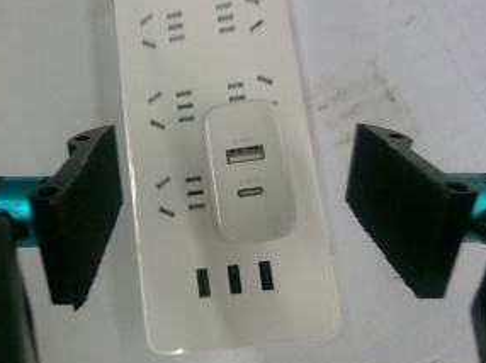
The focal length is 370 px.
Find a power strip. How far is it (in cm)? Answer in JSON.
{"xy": [237, 294], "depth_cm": 16.2}
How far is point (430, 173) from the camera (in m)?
0.079
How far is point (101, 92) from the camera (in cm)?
21.6
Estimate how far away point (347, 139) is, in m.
0.196
